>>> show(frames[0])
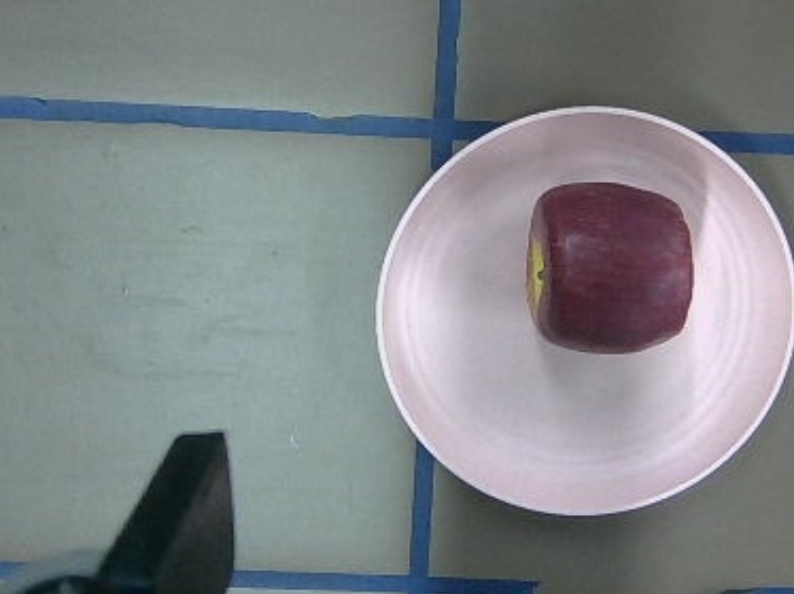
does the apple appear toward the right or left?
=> right
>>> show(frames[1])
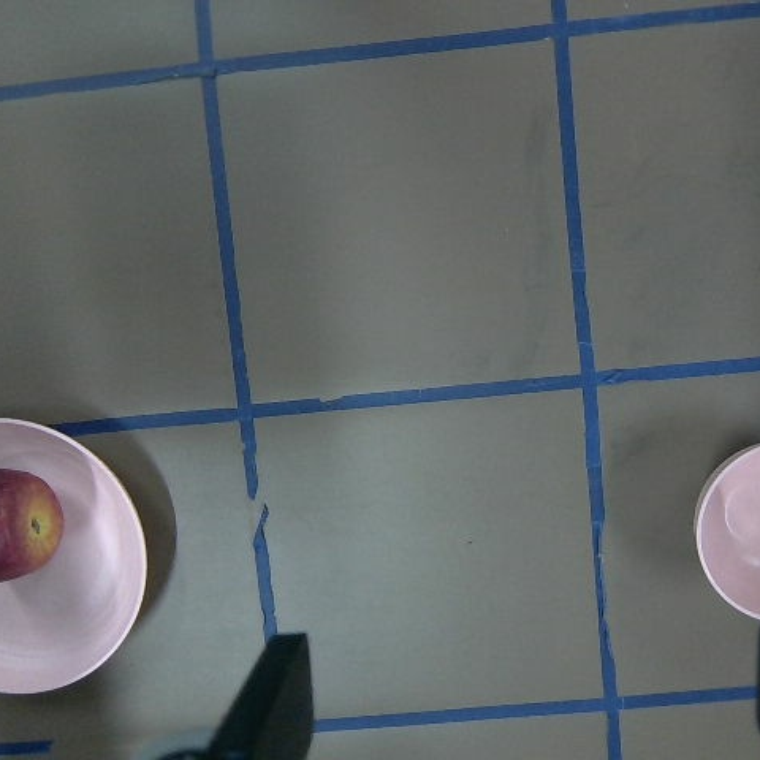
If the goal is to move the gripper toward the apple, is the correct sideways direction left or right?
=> left
